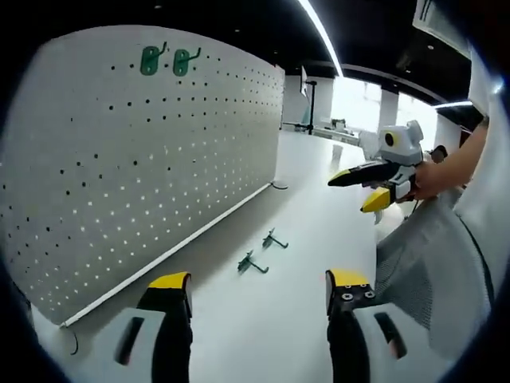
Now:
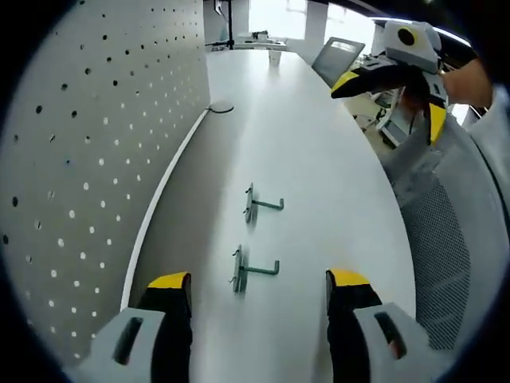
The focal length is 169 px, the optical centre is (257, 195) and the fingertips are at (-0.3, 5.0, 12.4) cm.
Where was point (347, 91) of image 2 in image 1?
[341, 183]
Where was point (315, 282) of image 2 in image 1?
[293, 286]
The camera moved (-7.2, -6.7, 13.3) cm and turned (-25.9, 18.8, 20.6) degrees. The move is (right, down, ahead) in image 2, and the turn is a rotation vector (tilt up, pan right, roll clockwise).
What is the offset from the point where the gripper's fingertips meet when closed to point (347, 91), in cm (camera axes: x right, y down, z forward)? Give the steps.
Match in image 1: (341, 183)
Lens distortion: too large to triangulate
Depth ≈ 14.6 cm
Right of the camera ≈ 10.3 cm
Down from the camera ≈ -11.9 cm
From the fingertips = (right, down, depth) - fingertips = (10.3, -11.9, 14.6) - (-0.3, 5.0, 12.4) = (10.6, -16.9, 2.2) cm
Would the fingertips close on that exact spot? no
